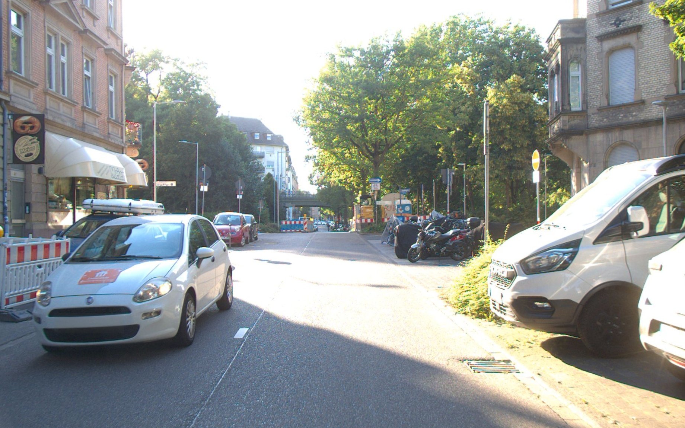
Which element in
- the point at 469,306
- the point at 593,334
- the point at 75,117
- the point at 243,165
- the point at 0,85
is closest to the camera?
the point at 593,334

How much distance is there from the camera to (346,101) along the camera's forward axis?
36.8 metres

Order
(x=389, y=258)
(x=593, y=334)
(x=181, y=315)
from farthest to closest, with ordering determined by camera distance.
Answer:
(x=389, y=258) → (x=181, y=315) → (x=593, y=334)

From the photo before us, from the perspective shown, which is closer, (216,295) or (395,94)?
(216,295)

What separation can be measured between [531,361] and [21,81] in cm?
1734

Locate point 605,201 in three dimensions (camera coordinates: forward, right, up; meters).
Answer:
(6.70, 2.94, 0.13)

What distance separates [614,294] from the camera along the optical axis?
5.84 metres

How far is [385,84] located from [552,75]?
33.4 feet

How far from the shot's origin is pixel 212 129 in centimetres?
5798

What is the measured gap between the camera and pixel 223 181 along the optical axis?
57021 mm

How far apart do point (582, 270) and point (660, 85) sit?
19.8 metres

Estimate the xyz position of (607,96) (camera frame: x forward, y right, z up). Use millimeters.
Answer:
(24510, 10848, 4578)

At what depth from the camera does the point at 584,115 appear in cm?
2545

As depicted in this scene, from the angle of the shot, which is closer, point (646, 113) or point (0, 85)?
point (0, 85)

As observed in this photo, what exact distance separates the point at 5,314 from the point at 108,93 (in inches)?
722

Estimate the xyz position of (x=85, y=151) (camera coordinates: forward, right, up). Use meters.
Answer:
(20.41, -8.71, 2.02)

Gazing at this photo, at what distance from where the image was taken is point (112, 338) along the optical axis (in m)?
6.49

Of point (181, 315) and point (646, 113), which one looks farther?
point (646, 113)

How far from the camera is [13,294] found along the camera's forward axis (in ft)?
30.9

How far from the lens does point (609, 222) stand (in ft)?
20.9

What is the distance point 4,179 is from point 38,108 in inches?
123

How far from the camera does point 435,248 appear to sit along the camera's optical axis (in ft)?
60.7

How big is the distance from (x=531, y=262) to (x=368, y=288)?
18.8 feet
